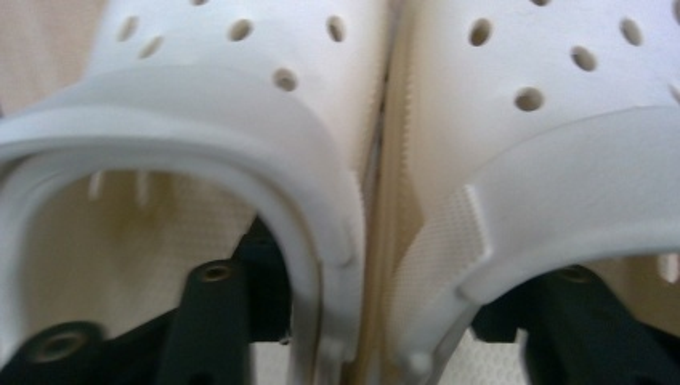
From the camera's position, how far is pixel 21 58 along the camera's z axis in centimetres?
17.7

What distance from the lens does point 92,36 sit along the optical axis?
6.96 inches

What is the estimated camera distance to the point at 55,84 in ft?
0.569

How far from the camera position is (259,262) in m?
0.074

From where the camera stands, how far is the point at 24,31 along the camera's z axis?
0.179 meters

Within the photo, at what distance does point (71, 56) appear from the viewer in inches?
6.90
